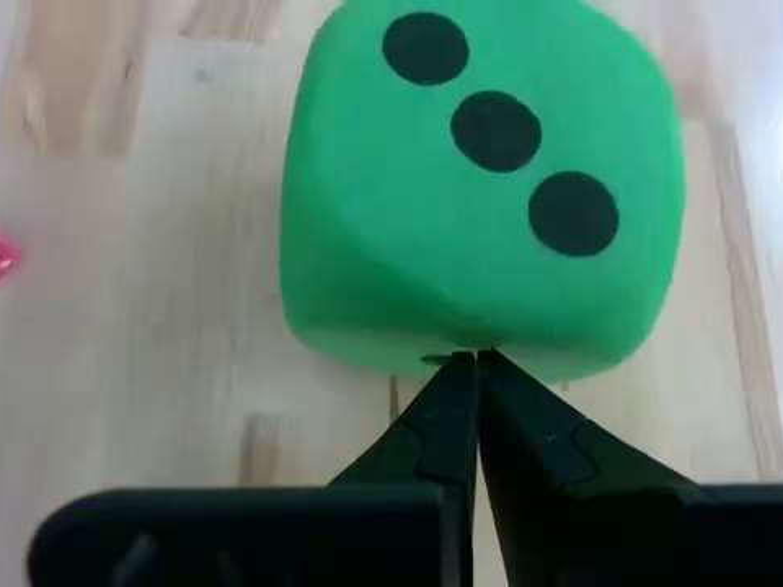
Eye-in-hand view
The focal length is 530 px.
**Current distance from fingertips to the green die? Use mm.**
41 mm

